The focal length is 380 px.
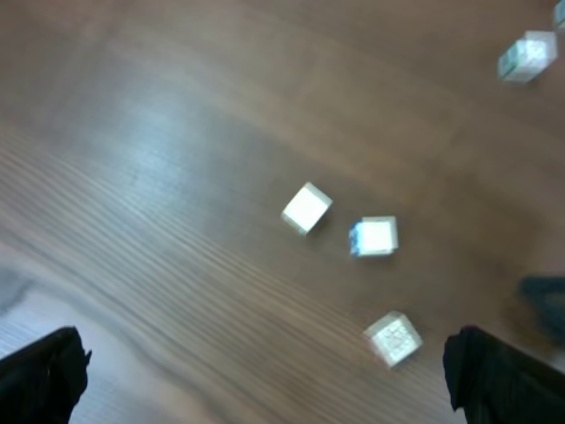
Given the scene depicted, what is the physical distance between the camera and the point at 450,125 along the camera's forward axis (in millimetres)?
397

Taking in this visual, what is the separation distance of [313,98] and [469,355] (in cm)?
33.7

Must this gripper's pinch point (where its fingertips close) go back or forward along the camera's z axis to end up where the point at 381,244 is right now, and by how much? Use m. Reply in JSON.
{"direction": "forward", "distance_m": 0.245}

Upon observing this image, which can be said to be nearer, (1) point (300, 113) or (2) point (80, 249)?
(2) point (80, 249)

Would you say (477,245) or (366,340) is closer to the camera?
(366,340)

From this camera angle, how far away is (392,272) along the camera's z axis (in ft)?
1.201

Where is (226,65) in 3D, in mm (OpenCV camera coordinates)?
(-58, -151, 392)

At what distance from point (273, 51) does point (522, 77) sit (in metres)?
0.261

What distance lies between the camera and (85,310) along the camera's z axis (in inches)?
13.43

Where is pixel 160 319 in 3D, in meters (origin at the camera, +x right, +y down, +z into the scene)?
(-0.111, 0.098, 0.344)

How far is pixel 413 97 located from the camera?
0.400 meters

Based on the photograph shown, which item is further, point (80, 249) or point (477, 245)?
point (477, 245)

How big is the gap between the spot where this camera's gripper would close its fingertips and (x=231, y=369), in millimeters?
272

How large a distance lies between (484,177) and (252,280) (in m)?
0.254

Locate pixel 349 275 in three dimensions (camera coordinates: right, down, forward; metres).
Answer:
(0.063, 0.059, 0.363)

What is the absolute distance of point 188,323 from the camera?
0.345 m

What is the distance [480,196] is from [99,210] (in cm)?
37.4

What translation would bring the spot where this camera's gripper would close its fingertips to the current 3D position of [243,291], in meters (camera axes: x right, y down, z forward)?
(-0.033, 0.040, 0.259)

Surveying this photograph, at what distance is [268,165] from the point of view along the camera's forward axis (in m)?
0.376

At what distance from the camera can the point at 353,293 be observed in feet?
1.181

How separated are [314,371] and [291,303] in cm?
6.4

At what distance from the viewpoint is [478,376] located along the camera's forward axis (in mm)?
87

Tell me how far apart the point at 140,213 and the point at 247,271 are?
11.6cm

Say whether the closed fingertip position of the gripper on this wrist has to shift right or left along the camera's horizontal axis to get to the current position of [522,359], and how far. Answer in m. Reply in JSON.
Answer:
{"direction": "right", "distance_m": 0.050}

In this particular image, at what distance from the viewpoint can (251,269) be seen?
0.358m
